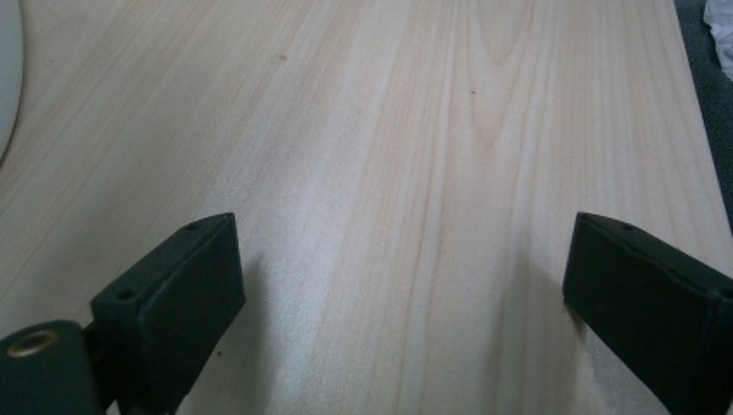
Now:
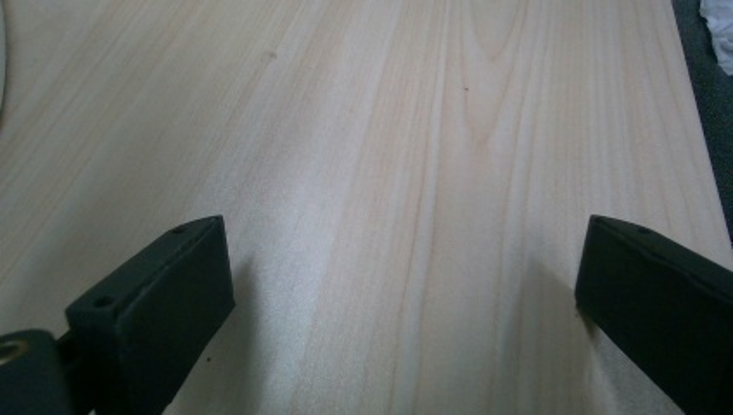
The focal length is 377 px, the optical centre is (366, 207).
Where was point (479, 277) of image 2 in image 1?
[485, 276]
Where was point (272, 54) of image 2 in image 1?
[282, 56]
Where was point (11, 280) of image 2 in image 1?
[27, 274]
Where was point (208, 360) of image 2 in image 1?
[219, 354]
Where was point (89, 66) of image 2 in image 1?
[103, 67]
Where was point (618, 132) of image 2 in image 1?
[622, 136]
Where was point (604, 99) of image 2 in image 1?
[608, 103]
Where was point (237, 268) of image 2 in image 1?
[248, 265]
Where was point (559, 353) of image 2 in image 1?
[564, 352]
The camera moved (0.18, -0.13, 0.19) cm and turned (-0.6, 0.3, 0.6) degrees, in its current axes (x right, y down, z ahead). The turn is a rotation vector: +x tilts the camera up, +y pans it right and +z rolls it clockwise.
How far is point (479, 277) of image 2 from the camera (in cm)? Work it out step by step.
Match in image 1: (485, 276)
Lens distortion: small
With the camera's turn undone = (485, 276) rotated by (0.6, -0.3, -0.6) degrees = (483, 271)
Shift in y = 271 - 277 = -6 px, too small to triangulate
Depth ~ 10.1 cm
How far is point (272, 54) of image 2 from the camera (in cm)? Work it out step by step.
Match in image 1: (282, 56)
Lens distortion: small
With the camera's turn undone = (282, 56) rotated by (0.6, -0.3, -0.6) degrees = (278, 52)
Shift in x = 278 - 272 = 6 px, too small to triangulate
Depth ~ 13.9 cm
